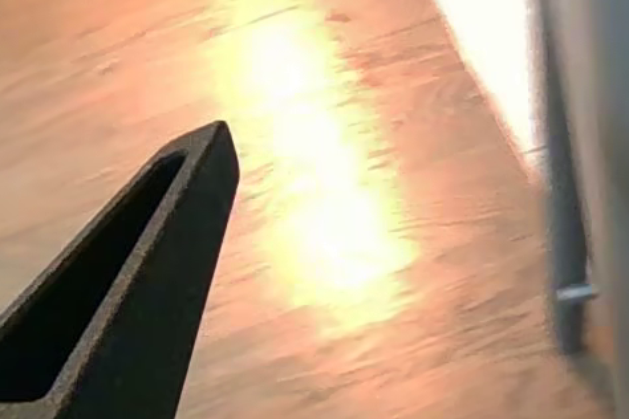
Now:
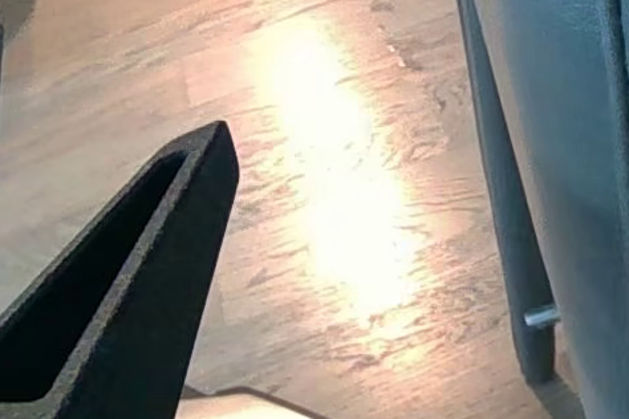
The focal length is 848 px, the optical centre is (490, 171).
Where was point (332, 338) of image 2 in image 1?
[278, 372]
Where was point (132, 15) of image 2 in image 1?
[84, 16]
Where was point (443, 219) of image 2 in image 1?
[395, 247]
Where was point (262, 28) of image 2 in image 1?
[218, 36]
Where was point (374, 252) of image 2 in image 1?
[326, 280]
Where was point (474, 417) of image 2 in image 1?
out of view
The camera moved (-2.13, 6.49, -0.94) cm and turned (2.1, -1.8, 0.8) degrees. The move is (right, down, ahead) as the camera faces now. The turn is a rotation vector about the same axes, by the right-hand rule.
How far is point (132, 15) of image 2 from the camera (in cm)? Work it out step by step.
Same point in image 1: (84, 16)
Lens distortion: small
Without the rotation = (84, 16) rotated by (-2.1, 1.8, -0.8) degrees = (117, 55)
Disparity in y = 55 - 15 = 40 px
Pixels from centre = 55 - 171 = -116 px
Depth = (focal length * move down - pixels from centre * move ahead) / disparity = (848 * 6.49 - (-116) * (-0.94)) / 40 = (5503.52 - 109.04) / 40 = 5394.48 / 40 = 134.9 cm
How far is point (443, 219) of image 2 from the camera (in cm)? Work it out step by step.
Same point in image 1: (395, 247)
Lens distortion: small
Without the rotation = (395, 247) rotated by (-2.1, 1.8, -0.8) degrees = (423, 279)
Disparity in y = 279 - 219 = 60 px
Pixels from centre = 279 - 171 = 108 px
Depth = (focal length * move down - pixels from centre * move ahead) / disparity = (848 * 6.49 - 108 * (-0.94)) / 60 = (5503.52 - (-101.52)) / 60 = 5605.04 / 60 = 93.4 cm
